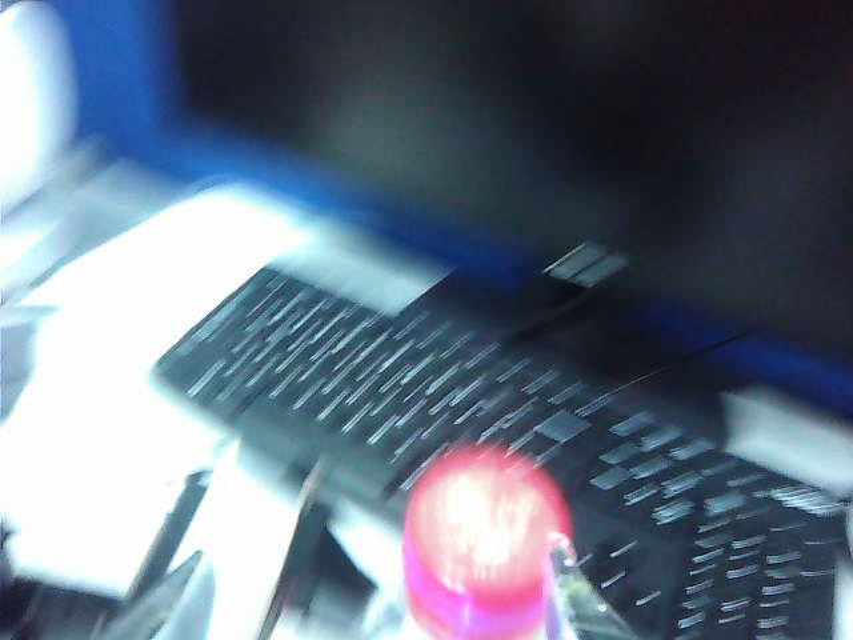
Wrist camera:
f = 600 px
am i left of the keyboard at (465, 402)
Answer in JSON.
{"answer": true}
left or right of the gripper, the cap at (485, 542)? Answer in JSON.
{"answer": "right"}
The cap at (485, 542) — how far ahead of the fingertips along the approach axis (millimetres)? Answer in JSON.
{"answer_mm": 16}
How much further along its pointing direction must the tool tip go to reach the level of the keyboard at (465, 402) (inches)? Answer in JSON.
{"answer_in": 10.1}
